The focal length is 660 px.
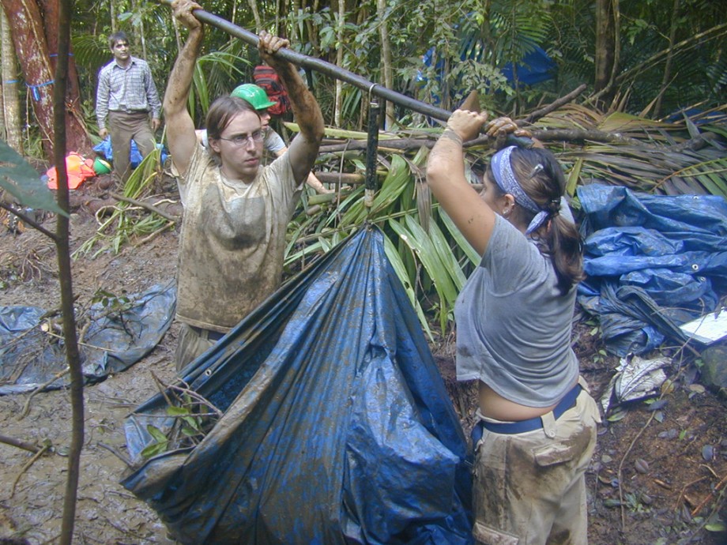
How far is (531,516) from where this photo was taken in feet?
6.57

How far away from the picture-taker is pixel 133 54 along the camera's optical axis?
8.50 m

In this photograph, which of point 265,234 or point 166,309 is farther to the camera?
point 166,309

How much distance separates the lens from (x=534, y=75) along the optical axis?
20.1 ft

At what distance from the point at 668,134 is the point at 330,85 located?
3304 millimetres

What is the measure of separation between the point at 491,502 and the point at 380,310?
0.69 meters

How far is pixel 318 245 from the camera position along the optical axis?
4.20m

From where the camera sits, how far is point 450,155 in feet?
6.12

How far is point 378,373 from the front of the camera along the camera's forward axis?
2.01 meters

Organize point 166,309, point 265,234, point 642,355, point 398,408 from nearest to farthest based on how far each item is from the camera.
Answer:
point 398,408 < point 265,234 < point 642,355 < point 166,309

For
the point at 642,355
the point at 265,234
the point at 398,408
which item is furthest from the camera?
the point at 642,355

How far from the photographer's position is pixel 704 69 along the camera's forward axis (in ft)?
17.9

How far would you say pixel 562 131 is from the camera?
4336mm

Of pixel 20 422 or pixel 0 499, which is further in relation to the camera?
pixel 20 422

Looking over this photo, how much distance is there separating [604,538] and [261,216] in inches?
80.1

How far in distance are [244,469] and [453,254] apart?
7.90 feet

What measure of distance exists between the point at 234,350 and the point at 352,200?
234cm

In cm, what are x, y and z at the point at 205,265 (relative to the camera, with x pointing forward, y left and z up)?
(259, 62, 3)

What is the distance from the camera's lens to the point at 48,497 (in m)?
2.98

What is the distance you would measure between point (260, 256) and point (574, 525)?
148 cm

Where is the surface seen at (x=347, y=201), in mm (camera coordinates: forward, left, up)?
(4332, 107, 470)

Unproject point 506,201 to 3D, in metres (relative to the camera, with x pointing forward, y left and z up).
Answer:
(1.99, -0.43, 0.21)

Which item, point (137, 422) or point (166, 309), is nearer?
point (137, 422)
